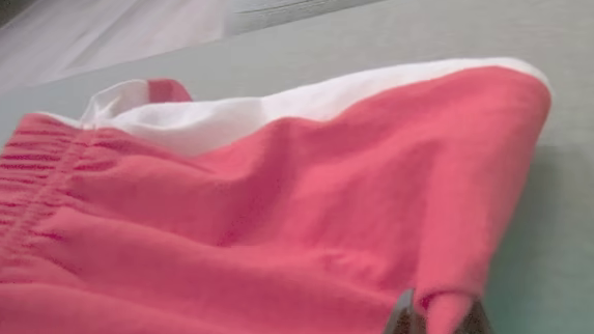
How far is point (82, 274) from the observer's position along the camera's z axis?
15.7cm

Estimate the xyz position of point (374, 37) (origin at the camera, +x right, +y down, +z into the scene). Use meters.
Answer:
(0.038, -0.062, 0.261)

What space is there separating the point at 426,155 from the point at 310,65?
0.136 m

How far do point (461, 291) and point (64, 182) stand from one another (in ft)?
0.440

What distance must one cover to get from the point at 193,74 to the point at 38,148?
0.402 ft

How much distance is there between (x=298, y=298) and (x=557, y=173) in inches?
3.19

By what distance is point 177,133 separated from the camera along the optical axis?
193 millimetres

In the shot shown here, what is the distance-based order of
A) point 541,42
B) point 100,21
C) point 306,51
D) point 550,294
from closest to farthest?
point 550,294 < point 541,42 < point 306,51 < point 100,21

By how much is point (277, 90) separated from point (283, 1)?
0.963 ft

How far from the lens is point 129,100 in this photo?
220mm

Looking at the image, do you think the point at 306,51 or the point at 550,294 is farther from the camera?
the point at 306,51

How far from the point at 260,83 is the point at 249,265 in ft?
0.453

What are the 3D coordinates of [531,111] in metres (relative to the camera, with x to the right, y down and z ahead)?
(0.061, -0.016, 0.130)

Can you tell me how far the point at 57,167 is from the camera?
184 millimetres

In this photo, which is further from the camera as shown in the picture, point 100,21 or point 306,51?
point 100,21

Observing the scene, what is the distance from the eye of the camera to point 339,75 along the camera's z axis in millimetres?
238

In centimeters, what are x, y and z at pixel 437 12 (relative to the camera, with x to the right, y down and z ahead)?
(7.1, -7.8, 26.6)

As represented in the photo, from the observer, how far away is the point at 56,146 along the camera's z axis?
19.2cm

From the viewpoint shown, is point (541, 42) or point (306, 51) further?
point (306, 51)

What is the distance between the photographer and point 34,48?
2.139 m

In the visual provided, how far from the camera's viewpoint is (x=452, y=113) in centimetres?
13.9

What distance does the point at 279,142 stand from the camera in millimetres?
166

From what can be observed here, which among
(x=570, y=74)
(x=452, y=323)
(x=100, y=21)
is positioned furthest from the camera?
(x=100, y=21)
